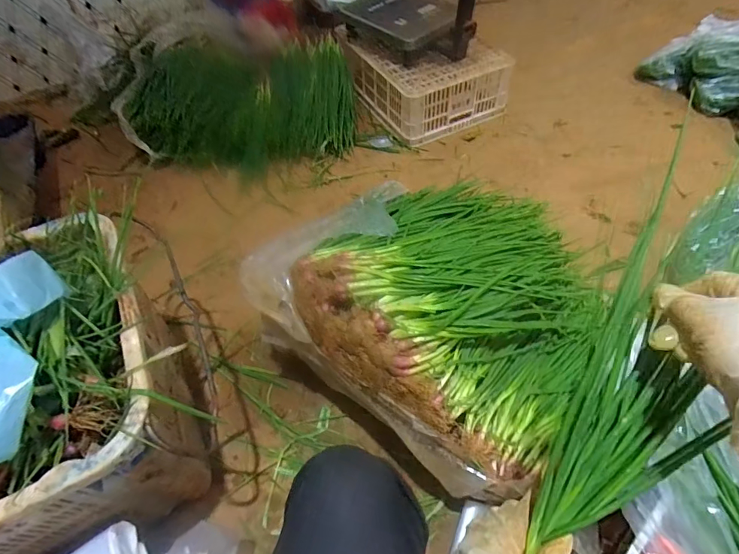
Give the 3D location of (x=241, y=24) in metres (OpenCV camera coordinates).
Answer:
(-0.453, -0.893, 1.496)

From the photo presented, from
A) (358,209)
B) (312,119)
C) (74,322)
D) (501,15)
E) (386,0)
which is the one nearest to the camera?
(74,322)

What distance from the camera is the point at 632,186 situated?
1.184 metres

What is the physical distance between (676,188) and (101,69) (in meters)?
1.986

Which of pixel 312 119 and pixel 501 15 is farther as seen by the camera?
pixel 501 15

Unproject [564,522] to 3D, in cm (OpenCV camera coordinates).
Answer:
(16.2, 20.4, 34.7)

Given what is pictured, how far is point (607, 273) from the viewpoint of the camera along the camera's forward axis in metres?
1.031

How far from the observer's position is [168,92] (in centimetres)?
133.6

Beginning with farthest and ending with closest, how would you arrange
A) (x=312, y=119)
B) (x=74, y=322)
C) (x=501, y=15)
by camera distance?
(x=501, y=15), (x=312, y=119), (x=74, y=322)

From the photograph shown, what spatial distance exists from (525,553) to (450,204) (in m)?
0.603

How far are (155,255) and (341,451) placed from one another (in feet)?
2.558

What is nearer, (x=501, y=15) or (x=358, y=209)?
(x=358, y=209)

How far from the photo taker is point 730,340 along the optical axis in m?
0.258

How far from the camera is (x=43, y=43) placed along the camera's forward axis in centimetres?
158.6

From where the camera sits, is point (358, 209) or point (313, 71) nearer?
point (358, 209)

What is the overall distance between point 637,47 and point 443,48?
0.846m

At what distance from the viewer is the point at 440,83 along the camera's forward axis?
1.261 meters

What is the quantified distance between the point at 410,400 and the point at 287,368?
387 mm

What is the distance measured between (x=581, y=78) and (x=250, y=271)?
4.699 ft

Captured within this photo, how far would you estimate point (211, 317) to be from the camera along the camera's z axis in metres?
1.025

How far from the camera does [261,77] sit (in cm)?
136.6

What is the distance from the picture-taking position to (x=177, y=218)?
1236 mm

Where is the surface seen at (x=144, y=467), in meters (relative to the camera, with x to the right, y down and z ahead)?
(-0.308, 0.261, 0.571)
